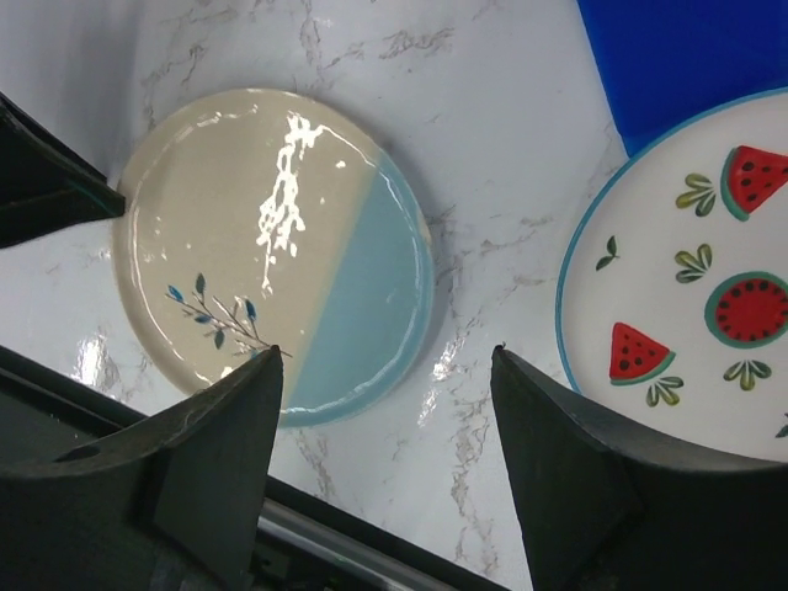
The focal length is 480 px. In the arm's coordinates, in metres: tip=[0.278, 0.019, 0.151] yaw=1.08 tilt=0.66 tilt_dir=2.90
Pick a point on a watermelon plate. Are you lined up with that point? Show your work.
Watermelon plate: pixel (690, 308)
Going straight down, the gripper lands at: (431, 279)
Error right in the picture ≈ 0.138 m
Error up in the picture ≈ -0.010 m
Picture right, in the arm's axes = (cos(yaw), sin(yaw)) = (cos(1.08), sin(1.08)) = (0.471, 0.882)
Picture up, in the arm's axes = (-sin(yaw), cos(yaw)) = (-0.882, 0.471)
Move = error right · picture right + error up · picture up = 0.138 · (0.471, 0.882) + (-0.010) · (-0.882, 0.471) = (0.074, 0.117) m
New position = tip + move = (0.278, 0.019) + (0.074, 0.117) = (0.352, 0.136) m
Distance to move = √(0.074² + 0.117²) = 0.138 m
Lined up (within 0.02 m)? 0.138 ≥ 0.02, so no
